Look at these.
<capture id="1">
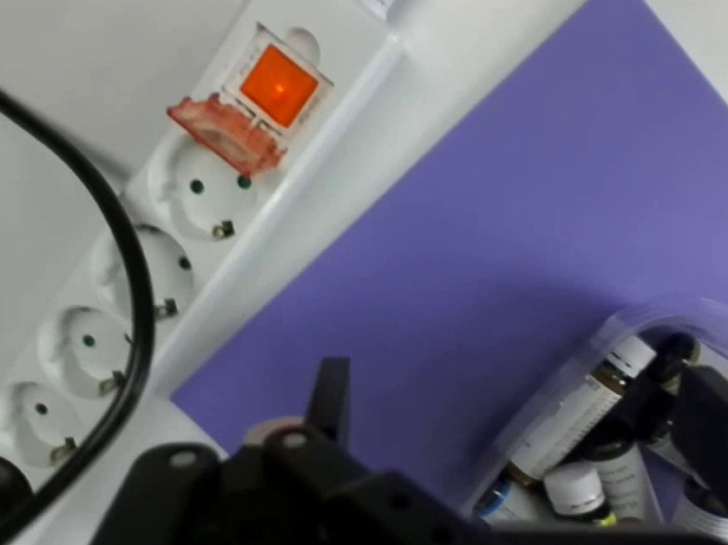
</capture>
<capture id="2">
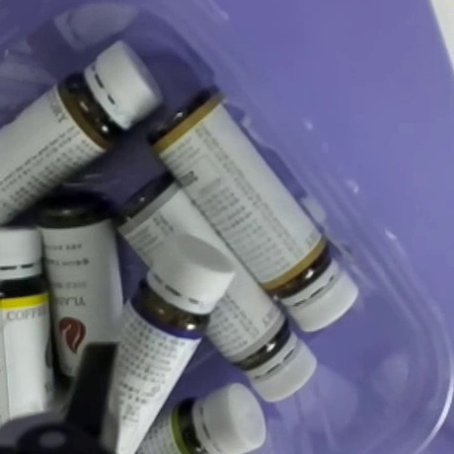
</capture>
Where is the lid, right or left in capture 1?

Right

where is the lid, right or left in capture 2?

Left

